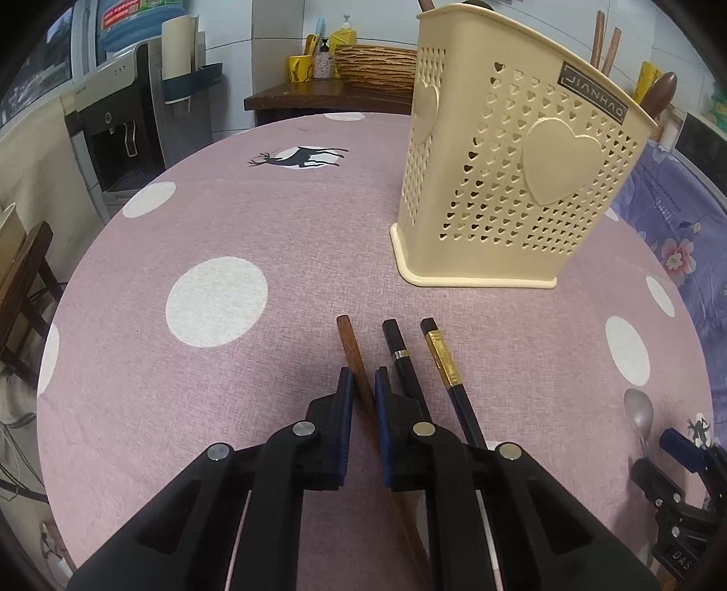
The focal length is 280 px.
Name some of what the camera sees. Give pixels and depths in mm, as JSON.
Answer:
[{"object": "brown wooden chopstick", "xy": [352, 352], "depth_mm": 139}, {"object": "cream holder", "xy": [509, 159], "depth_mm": 102}]

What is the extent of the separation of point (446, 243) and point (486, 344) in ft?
0.21

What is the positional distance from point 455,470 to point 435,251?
0.392 feet

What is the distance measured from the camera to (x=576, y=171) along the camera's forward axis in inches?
3.99

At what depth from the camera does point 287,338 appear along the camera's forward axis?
5.64 inches

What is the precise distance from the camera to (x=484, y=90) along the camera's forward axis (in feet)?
0.25

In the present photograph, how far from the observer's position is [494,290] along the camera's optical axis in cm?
17.7

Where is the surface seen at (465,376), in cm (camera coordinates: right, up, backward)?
(5.4, -3.8, -13.8)

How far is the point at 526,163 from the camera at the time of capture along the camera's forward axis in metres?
0.10

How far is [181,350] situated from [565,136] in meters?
0.23

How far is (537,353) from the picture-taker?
0.489 feet

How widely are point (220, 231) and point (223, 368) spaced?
0.12 m

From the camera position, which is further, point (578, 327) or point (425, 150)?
point (578, 327)

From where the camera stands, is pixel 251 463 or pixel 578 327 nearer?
pixel 251 463

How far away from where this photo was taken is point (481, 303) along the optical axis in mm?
169

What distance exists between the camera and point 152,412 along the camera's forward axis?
106mm

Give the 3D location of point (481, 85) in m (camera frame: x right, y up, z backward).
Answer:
(0.045, 0.084, -0.075)

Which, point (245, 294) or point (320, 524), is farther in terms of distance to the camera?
point (245, 294)
